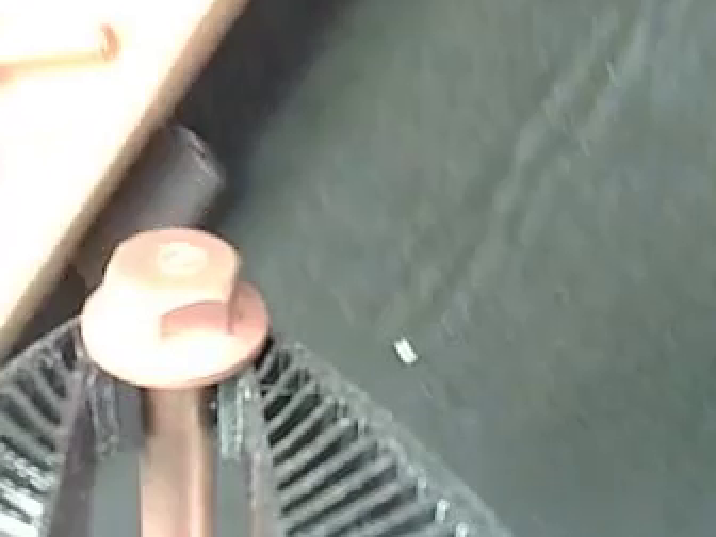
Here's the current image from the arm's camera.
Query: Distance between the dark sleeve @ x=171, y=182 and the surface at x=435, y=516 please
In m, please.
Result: 0.105 m.
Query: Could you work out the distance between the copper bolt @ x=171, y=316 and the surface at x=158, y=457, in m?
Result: 0.023 m.
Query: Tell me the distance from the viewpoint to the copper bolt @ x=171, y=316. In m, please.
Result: 0.116 m.
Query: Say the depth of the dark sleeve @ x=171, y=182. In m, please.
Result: 0.182 m.
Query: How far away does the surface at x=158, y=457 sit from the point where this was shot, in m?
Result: 0.128 m.
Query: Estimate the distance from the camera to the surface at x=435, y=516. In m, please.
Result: 0.095 m.
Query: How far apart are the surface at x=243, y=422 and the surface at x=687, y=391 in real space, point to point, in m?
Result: 0.113 m.
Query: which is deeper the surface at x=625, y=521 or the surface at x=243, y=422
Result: The surface at x=625, y=521.
